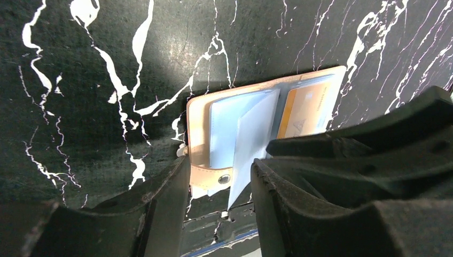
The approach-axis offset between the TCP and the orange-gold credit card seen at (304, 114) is 0.068 m.
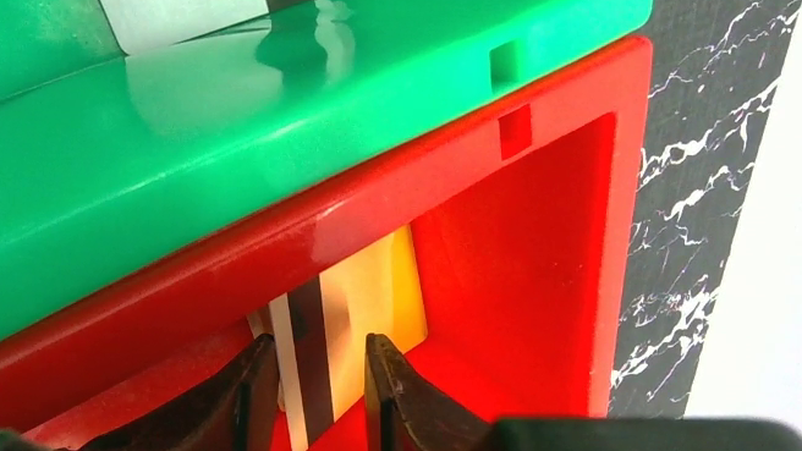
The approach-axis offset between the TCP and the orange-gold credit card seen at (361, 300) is 0.020 m.
